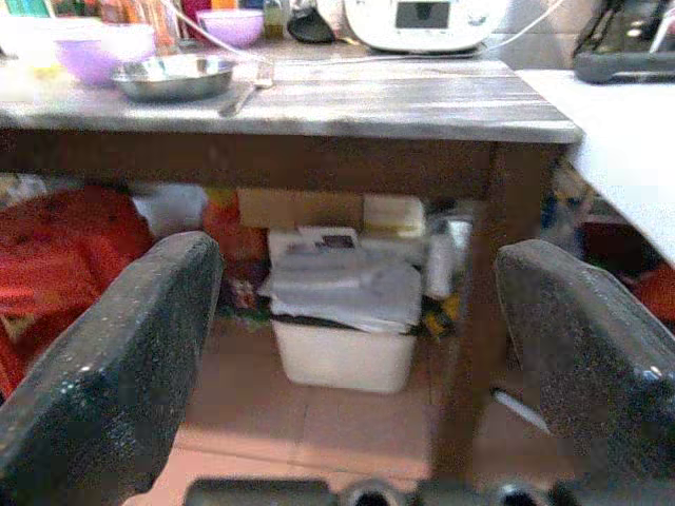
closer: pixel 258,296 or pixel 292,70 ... Pixel 292,70.
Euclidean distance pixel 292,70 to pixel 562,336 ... 25.9in.
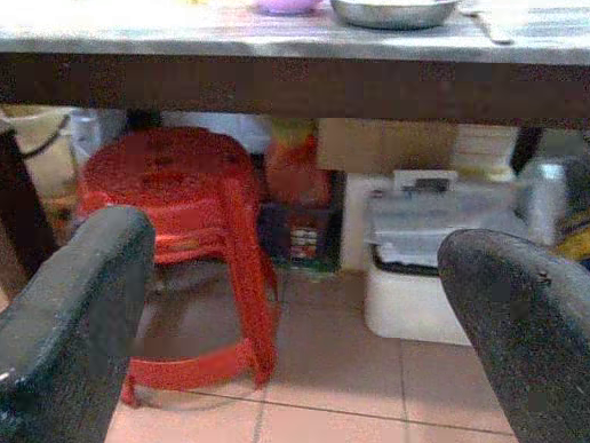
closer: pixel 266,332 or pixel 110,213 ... Pixel 110,213.
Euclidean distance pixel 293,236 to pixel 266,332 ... 13.5in.
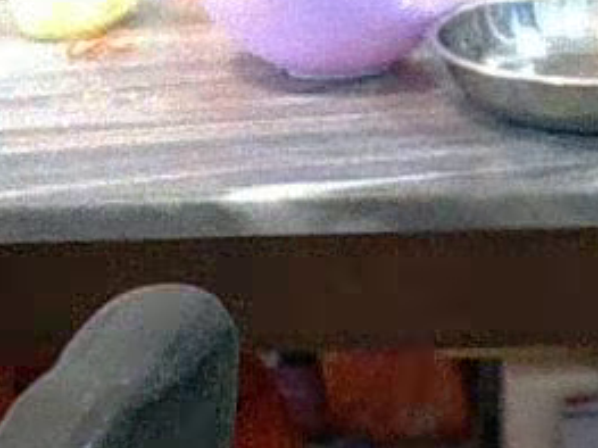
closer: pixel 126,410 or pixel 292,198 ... Pixel 126,410.
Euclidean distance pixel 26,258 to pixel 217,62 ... 6.6in.
